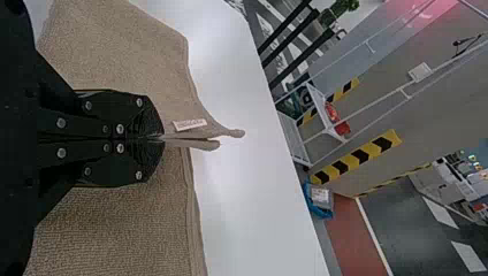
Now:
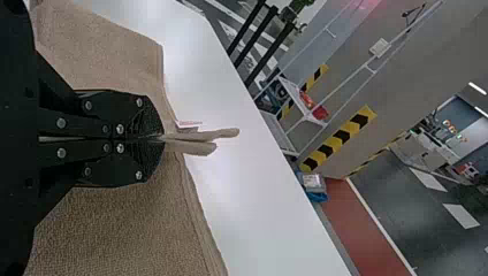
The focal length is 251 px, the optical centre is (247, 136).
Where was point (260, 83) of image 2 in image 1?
[287, 85]
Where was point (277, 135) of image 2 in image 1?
[293, 142]
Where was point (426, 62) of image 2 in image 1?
[468, 98]
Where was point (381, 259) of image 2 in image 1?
out of view
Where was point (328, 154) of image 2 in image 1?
[342, 171]
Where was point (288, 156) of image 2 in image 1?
[300, 165]
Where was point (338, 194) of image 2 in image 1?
[345, 214]
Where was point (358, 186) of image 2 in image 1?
[366, 209]
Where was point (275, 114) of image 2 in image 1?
[296, 119]
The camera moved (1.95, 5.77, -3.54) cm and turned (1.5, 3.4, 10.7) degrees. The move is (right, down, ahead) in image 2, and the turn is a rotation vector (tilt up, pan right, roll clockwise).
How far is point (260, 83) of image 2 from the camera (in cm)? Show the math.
Same point in image 1: (287, 85)
Lens distortion: small
Corrected for the turn = (287, 85) rotated by (-1.5, -3.4, -10.7) degrees = (262, 87)
Parallax in y = 87 - 83 = 4 px, too small to triangulate
Depth ≈ 303.6 cm
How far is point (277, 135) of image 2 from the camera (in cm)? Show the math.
Same point in image 1: (293, 142)
Lens distortion: small
Corrected for the turn = (293, 142) rotated by (-1.5, -3.4, -10.7) degrees = (279, 141)
Parallax in y = 141 - 135 = 6 px, too small to triangulate
Depth ≈ 236.6 cm
